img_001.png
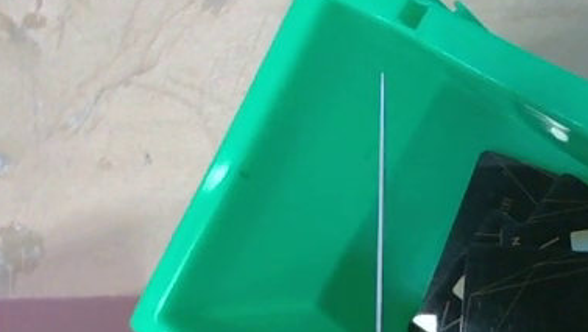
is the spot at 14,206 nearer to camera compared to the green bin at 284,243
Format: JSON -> {"result": false}
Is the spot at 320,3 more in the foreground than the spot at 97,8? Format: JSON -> {"result": true}
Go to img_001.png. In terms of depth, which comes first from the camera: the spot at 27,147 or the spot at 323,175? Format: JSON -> {"result": "spot at 323,175"}
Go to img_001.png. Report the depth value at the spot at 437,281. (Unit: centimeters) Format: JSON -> {"result_cm": 22.6}
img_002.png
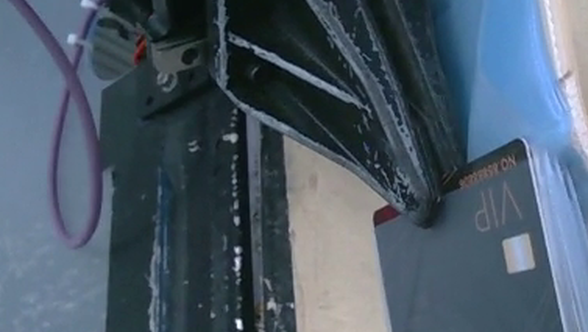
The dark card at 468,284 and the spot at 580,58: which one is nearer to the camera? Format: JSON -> {"result": "dark card at 468,284"}
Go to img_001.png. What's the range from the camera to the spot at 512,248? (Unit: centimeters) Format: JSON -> {"result_cm": 21.2}
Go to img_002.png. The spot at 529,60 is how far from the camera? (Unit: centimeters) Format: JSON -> {"result_cm": 15.9}
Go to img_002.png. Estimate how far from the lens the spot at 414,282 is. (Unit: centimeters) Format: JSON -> {"result_cm": 20.2}
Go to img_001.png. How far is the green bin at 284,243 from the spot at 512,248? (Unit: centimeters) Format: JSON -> {"result_cm": 7.4}
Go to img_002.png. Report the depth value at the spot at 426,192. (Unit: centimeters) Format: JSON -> {"result_cm": 18.5}
